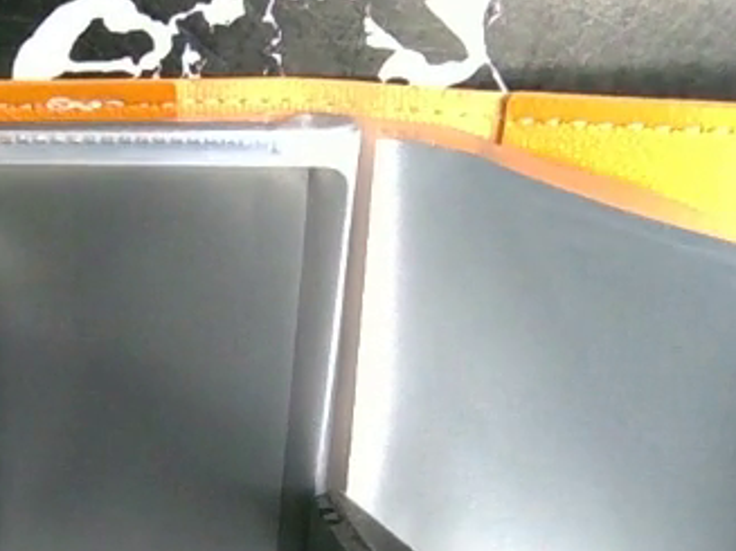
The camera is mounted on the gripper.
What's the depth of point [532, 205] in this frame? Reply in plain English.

Judging by eye, point [532, 205] is 0.136 metres from the camera.

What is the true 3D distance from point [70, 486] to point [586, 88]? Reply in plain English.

The distance of point [70, 486] from point [586, 88] is about 0.090 metres.

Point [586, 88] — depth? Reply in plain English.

The distance from the camera to point [586, 88] is 0.142 metres.

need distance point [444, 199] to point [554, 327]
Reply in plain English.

The straight-line distance between point [444, 199] and point [554, 327] is 0.023 metres.

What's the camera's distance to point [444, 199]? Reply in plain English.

The distance between the camera and point [444, 199] comes out to 0.139 metres.

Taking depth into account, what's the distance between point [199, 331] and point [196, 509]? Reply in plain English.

The 3D distance between point [199, 331] and point [196, 509] comes to 0.029 metres.

